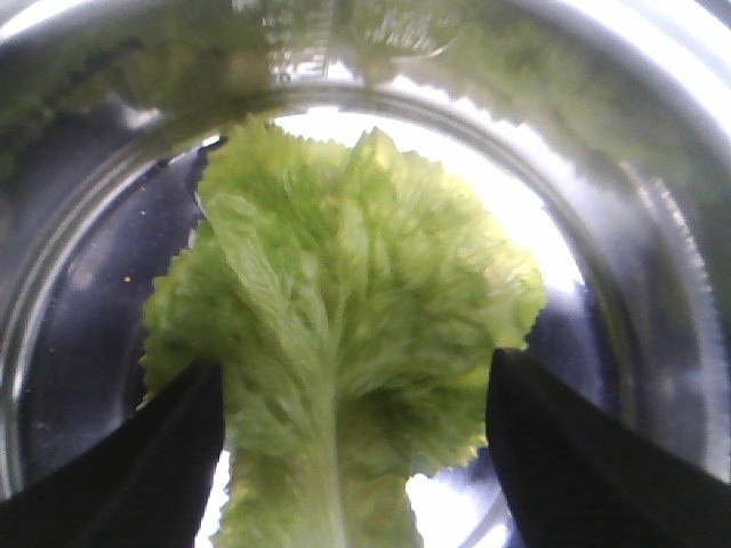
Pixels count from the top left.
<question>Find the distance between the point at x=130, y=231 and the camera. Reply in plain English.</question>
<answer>The camera is 0.150 meters from the point at x=130, y=231.</answer>
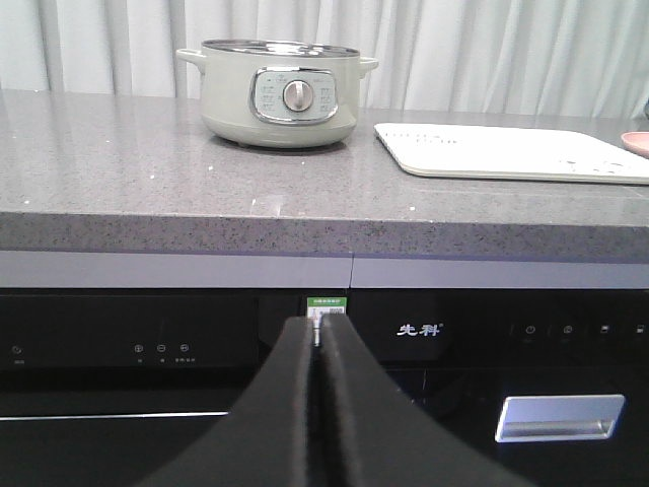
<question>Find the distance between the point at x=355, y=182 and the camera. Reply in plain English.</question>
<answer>The camera is 0.614 meters from the point at x=355, y=182.</answer>
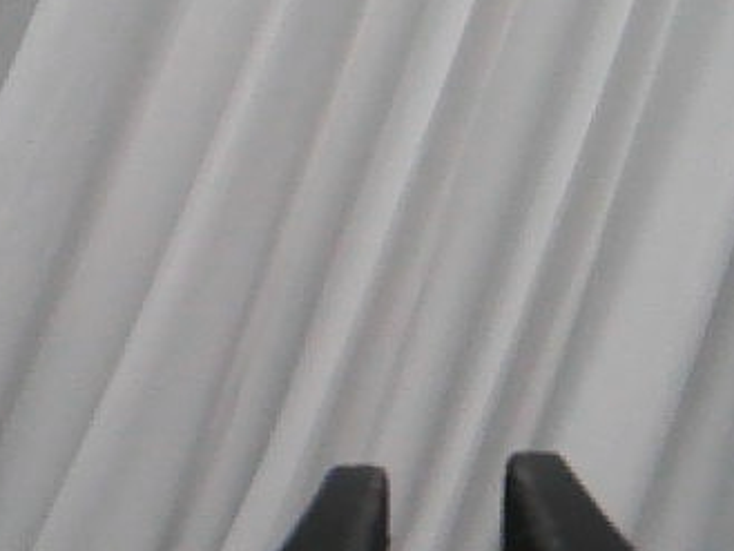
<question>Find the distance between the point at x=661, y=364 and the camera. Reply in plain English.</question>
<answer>The camera is 0.891 meters from the point at x=661, y=364.</answer>
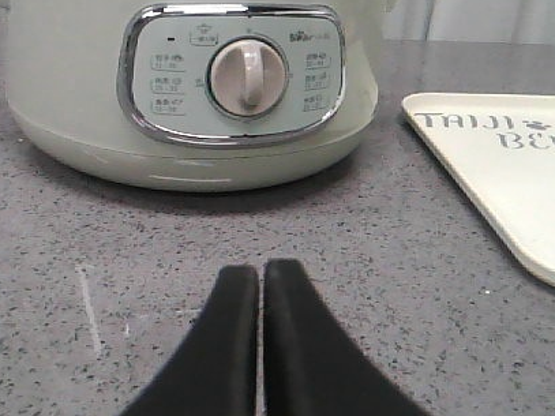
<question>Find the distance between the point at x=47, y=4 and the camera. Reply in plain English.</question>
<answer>The camera is 0.339 meters from the point at x=47, y=4.</answer>
